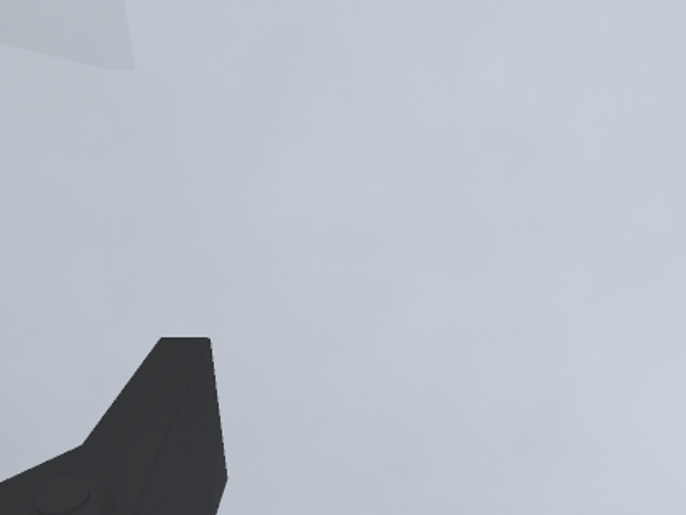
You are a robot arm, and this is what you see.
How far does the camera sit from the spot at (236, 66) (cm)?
20.2 centimeters
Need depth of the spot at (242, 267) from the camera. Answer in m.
0.226 meters
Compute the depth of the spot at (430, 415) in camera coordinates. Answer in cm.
23.9 centimeters
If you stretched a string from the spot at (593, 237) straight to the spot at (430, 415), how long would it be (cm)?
7.3 centimeters
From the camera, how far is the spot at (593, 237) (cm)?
20.8 centimeters
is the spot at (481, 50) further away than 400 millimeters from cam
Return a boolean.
false
